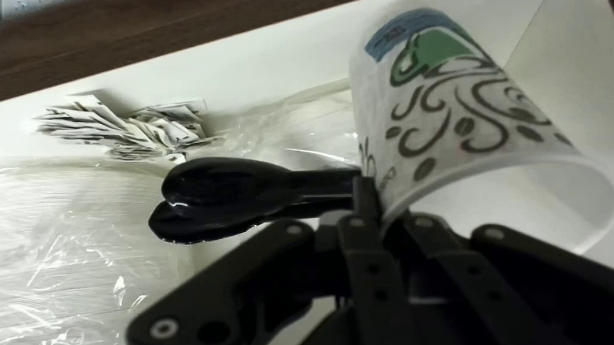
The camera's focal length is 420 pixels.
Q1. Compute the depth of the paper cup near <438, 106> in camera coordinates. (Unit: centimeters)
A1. about 16cm

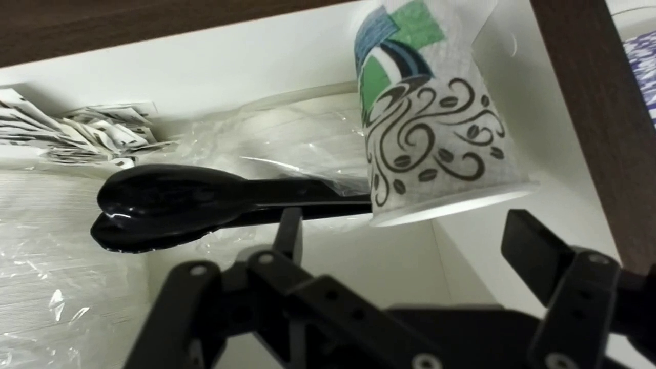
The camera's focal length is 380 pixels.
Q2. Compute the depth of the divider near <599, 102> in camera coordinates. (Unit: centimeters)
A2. about 18cm

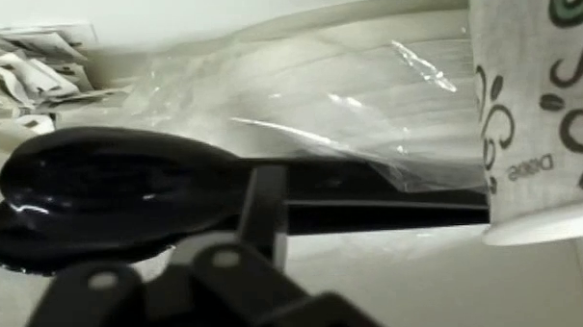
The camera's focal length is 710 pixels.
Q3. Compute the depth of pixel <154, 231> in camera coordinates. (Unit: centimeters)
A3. about 25cm

